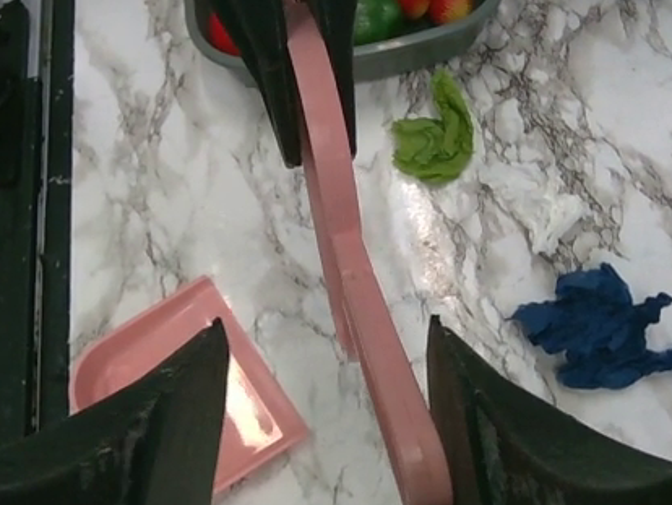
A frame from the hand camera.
Relative to the camera, point [357, 273] sits at a depth of 157 mm.
The camera sees point [495, 353] at a depth of 438 mm.
The camera is separated from point [65, 310] by 506 mm.
The distance between the camera and point [400, 263] comes out to 473 mm.
In the depth comparison of point [260, 447] and point [43, 127], the closer one is point [260, 447].
